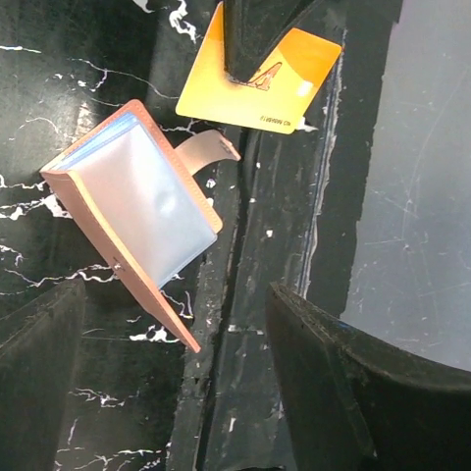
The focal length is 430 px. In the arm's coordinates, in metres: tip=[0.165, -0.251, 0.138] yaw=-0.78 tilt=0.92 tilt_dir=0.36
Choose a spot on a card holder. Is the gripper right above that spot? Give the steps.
Card holder: at (121, 182)
Going straight down, the gripper lands at: (76, 255)
Gap right in the image ≈ 0.023 m
Gap up in the image ≈ 0.044 m
Image right, in the arm's axes = (cos(yaw), sin(yaw)) = (cos(-0.78), sin(-0.78)) = (0.711, -0.703)
Image up, in the arm's axes = (-sin(yaw), cos(yaw)) = (0.703, 0.711)
Move = gap right * image right + gap up * image up = 0.023 * (0.711, -0.703) + 0.044 * (0.703, 0.711) = (0.047, 0.015) m
New position = tip + move = (0.165, -0.251) + (0.047, 0.015) = (0.212, -0.236) m
Length of the move = sqrt(0.047^2 + 0.015^2) = 0.049 m
Lined up (within 0.02 m)? 0.049 >= 0.02, so no
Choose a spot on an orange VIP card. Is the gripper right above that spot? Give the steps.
Orange VIP card: at (263, 103)
Going straight down, the gripper lands at: (76, 255)
Gap right in the image ≈ 0.082 m
Gap up in the image ≈ 0.084 m
Image right, in the arm's axes = (cos(yaw), sin(yaw)) = (cos(-0.78), sin(-0.78)) = (0.711, -0.703)
Image up, in the arm's axes = (-sin(yaw), cos(yaw)) = (0.703, 0.711)
Move = gap right * image right + gap up * image up = 0.082 * (0.711, -0.703) + 0.084 * (0.703, 0.711) = (0.117, 0.002) m
New position = tip + move = (0.165, -0.251) + (0.117, 0.002) = (0.282, -0.249) m
Length of the move = sqrt(0.117^2 + 0.002^2) = 0.117 m
Lined up (within 0.02 m)? 0.117 >= 0.02, so no
